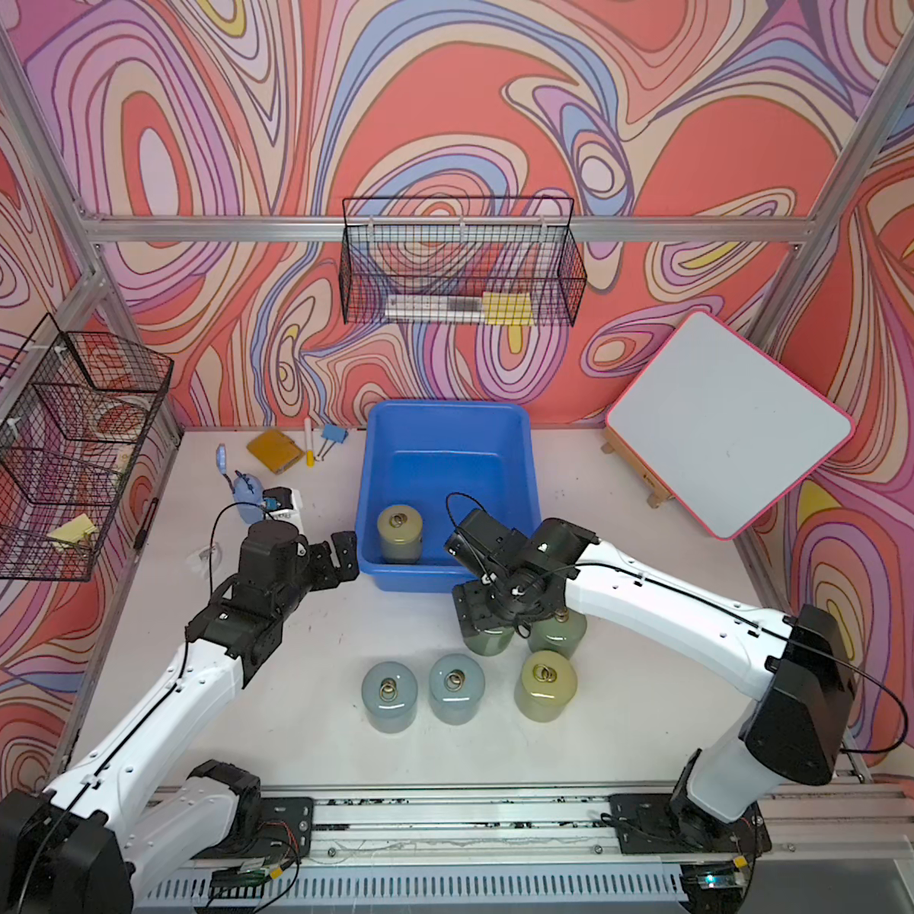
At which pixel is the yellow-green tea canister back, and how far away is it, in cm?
(547, 682), 78.6 cm
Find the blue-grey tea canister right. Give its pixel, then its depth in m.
(456, 680), 0.782 m
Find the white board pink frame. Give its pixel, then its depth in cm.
(730, 440), 97.3 cm
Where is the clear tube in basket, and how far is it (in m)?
(463, 306), 0.826 m
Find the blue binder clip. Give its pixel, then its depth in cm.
(335, 435), 120.7 cm
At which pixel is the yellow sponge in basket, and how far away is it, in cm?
(78, 527), 72.8 cm
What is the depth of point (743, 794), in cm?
57.7
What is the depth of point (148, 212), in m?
0.900
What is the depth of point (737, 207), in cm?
91.1
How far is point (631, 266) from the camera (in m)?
0.989
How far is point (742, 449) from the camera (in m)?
0.974
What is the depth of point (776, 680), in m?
0.428
